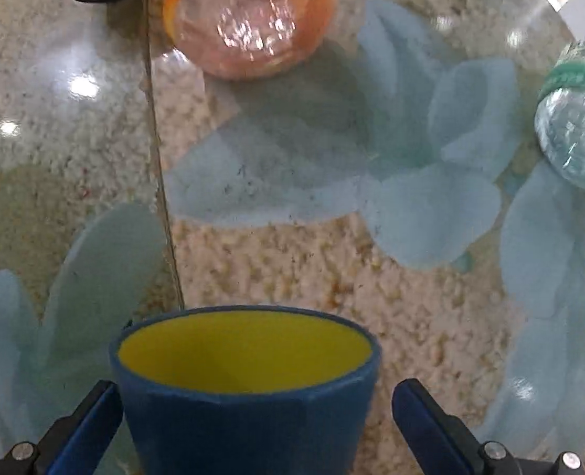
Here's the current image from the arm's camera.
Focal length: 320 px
Say the depth of the spot at pixel [51, 75]. Answer in metres. Just the number. 0.138
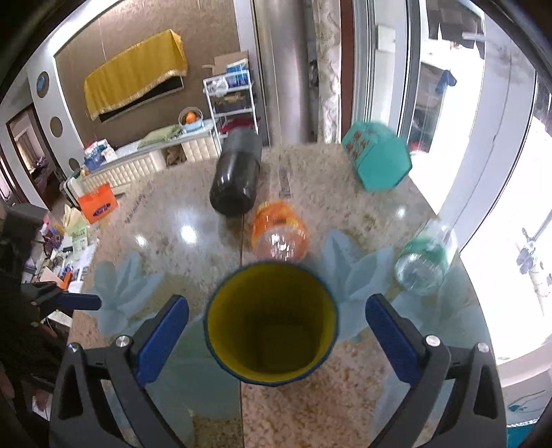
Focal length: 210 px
Say the depth of the spot at pixel [449, 308]. Answer in metres. Just the number. 0.193
